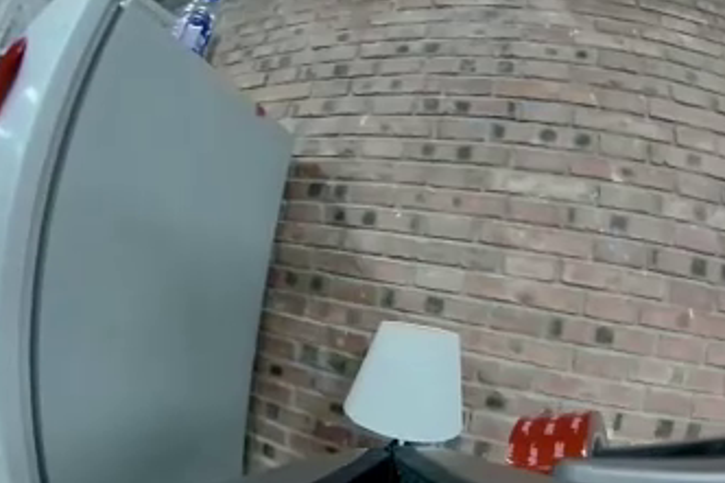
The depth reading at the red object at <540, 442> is 14.5 cm.
